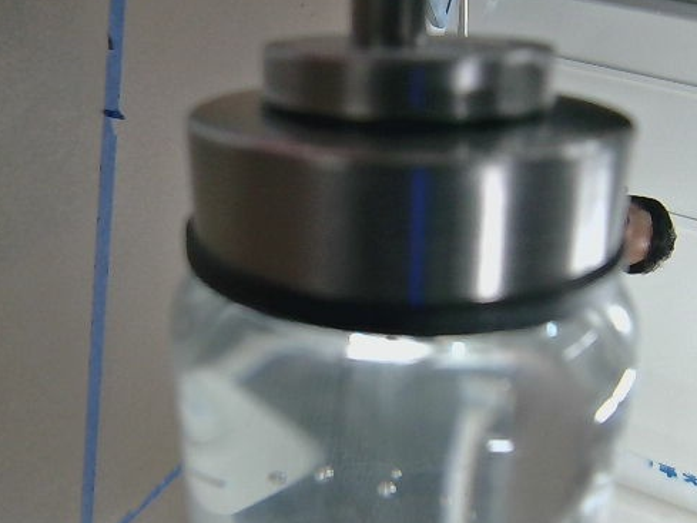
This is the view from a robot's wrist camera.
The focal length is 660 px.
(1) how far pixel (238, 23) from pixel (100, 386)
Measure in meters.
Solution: Approximately 0.213 m
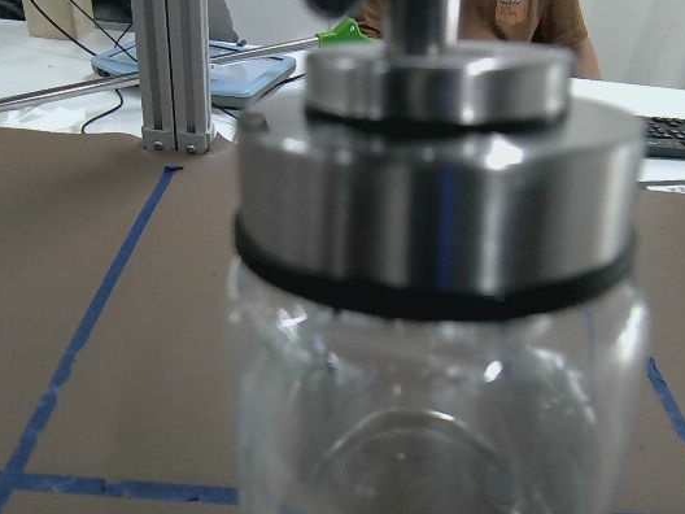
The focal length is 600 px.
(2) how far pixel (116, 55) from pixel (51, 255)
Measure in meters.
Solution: Approximately 0.673 m
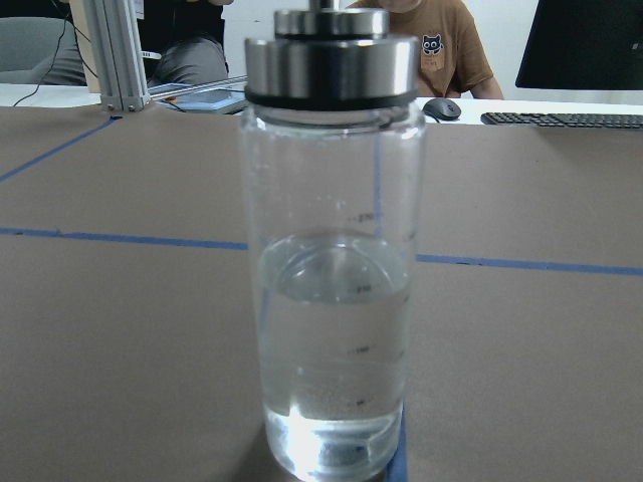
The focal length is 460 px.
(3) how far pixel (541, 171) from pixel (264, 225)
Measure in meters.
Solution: Approximately 0.459 m
